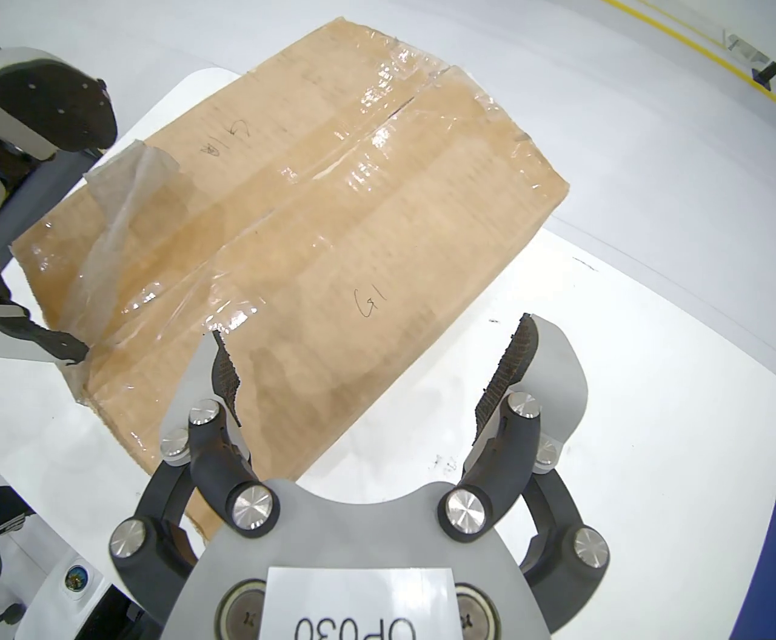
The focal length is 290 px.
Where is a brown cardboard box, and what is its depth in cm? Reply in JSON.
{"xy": [335, 203], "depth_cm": 18.0}
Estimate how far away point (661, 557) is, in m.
0.271
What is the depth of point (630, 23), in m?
1.485
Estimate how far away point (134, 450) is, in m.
0.145
